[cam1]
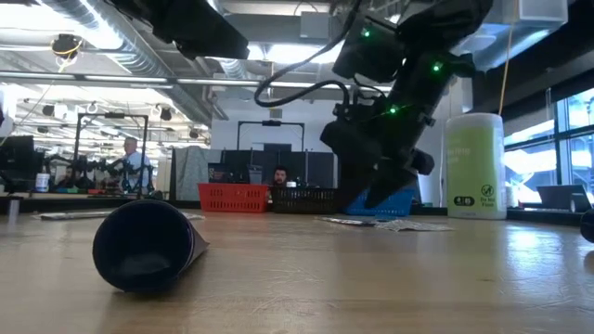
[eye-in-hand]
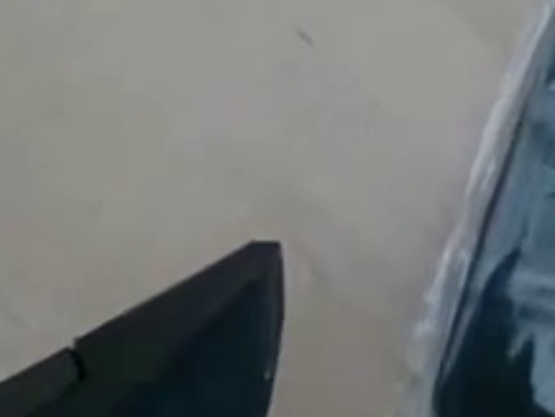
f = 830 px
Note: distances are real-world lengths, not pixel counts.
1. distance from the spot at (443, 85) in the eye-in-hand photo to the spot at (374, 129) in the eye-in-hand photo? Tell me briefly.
Looks like 1.3 cm.
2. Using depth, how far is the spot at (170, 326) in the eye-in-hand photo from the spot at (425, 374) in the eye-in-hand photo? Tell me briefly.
The distance is about 5.7 cm.
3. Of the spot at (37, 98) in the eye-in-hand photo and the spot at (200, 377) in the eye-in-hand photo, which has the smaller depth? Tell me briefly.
The spot at (200, 377) in the eye-in-hand photo is closer.
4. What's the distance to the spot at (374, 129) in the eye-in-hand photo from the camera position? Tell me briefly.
Approximately 13.5 cm.
